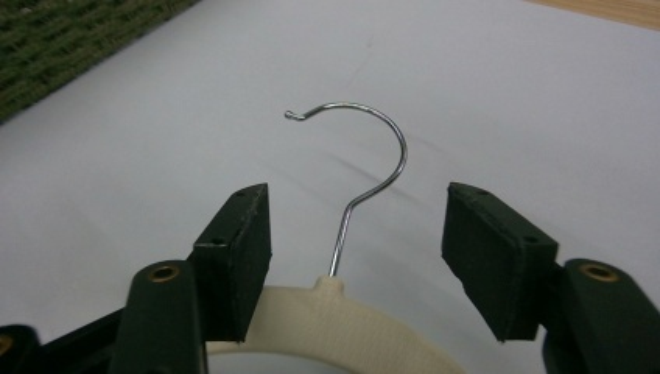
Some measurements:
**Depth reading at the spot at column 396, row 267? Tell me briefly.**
14.6 cm.

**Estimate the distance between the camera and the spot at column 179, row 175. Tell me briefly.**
Roughly 19.1 cm.

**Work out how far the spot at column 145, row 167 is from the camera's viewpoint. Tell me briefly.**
19.8 cm or so.

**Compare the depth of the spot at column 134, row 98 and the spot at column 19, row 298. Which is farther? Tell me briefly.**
I think the spot at column 134, row 98.

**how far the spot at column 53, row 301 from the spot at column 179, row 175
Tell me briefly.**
About 8.2 cm.

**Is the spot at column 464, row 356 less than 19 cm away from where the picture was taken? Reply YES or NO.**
YES

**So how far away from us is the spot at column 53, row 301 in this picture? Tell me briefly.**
That's 15.7 cm.

